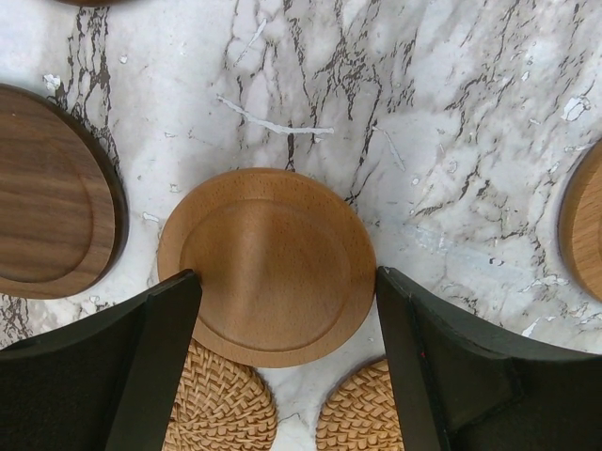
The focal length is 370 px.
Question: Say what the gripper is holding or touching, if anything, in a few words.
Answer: A round brown wooden coaster.

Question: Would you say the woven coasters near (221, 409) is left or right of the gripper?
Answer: left

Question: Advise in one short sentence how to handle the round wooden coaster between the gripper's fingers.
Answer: Grip it gently by opposite edges and keep it level while lifting.

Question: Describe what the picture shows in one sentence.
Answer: A gripper's two dark fingers are on either side of a round brown wooden coaster on a worn marble-patterned surface, with other wooden and woven round pieces around it.

